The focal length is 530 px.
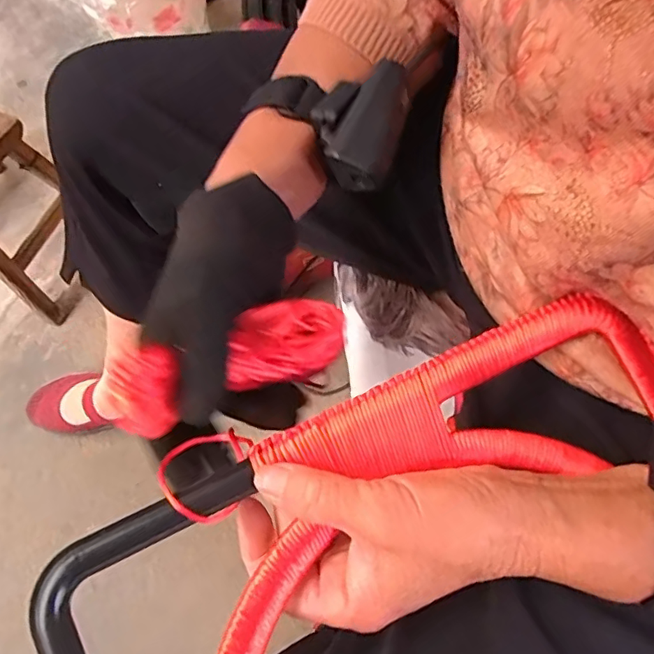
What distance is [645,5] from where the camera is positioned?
185mm

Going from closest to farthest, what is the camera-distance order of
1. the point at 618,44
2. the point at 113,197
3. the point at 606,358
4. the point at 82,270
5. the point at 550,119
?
the point at 618,44 < the point at 550,119 < the point at 606,358 < the point at 113,197 < the point at 82,270

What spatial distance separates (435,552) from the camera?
0.219 m

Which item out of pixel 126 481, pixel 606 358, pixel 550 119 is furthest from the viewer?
pixel 126 481

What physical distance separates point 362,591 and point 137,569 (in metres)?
0.594

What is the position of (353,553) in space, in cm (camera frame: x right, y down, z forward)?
(1.2, 9.9, 23.3)

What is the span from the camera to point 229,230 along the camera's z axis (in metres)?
0.274

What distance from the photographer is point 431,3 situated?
317 mm

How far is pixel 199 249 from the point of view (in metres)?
0.272

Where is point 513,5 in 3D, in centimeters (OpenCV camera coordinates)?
(8.3, -14.4, 23.6)

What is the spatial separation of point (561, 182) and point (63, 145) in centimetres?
37.9

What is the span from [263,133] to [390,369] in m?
0.216

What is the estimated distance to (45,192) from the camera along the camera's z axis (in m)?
0.961

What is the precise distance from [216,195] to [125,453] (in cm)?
61.0

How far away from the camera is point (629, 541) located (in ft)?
0.718

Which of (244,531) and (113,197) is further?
(113,197)

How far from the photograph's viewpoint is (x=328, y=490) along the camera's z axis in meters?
0.225

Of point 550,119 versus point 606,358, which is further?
point 606,358

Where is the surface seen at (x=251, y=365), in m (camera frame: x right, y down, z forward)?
(-0.040, 0.020, 0.281)

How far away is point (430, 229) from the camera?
1.333 ft

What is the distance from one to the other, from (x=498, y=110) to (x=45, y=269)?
2.765 feet

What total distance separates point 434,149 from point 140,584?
66.8cm

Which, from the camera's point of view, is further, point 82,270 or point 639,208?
point 82,270
